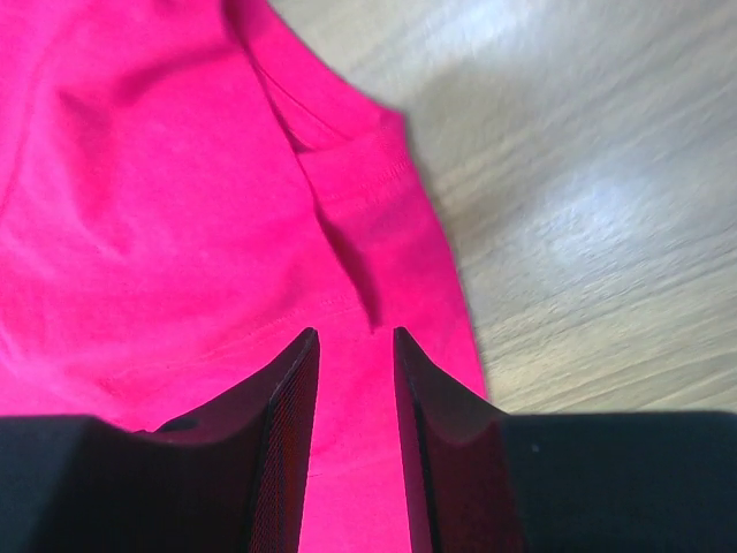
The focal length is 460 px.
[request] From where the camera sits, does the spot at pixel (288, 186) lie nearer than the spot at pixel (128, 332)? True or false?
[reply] True.
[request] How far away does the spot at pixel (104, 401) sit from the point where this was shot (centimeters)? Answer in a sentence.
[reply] Along the camera's viewing axis, the spot at pixel (104, 401) is 25.9 cm out.
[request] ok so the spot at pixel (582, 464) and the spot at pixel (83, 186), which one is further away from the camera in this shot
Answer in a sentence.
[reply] Comparing the spot at pixel (582, 464) with the spot at pixel (83, 186), the object at greater depth is the spot at pixel (83, 186).
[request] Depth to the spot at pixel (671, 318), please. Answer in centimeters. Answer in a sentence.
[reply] The camera is separated from the spot at pixel (671, 318) by 18.0 cm.
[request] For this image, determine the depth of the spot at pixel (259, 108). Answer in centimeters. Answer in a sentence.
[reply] The camera sees the spot at pixel (259, 108) at a depth of 17.8 cm.
